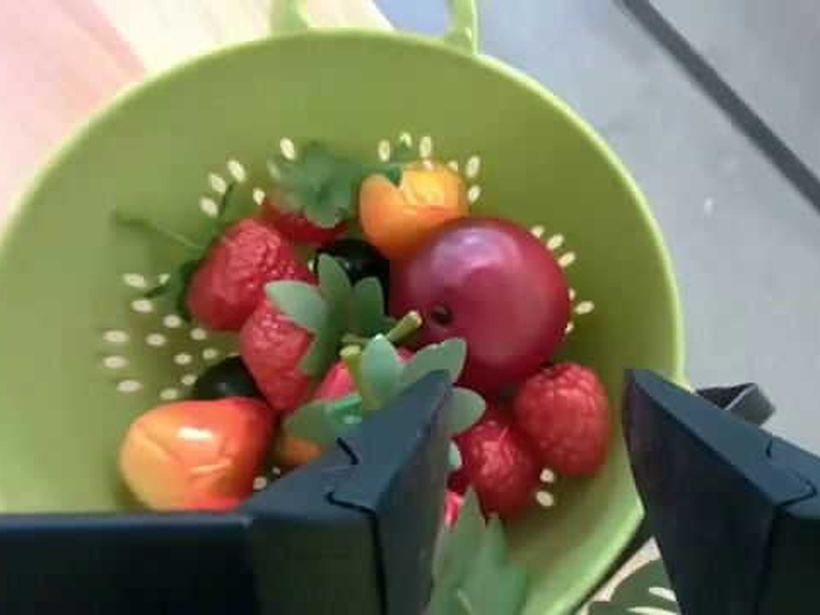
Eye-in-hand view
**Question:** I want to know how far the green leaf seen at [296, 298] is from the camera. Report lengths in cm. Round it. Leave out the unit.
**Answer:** 13

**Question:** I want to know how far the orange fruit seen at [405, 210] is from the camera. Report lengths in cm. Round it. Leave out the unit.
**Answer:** 15

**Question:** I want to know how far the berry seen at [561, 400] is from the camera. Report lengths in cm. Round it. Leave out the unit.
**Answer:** 13

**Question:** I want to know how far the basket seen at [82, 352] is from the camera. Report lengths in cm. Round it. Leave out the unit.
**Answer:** 13

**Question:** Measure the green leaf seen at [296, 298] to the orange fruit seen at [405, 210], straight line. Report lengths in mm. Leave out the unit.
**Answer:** 40

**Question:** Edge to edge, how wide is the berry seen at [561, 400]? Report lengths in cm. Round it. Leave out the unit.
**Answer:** 2

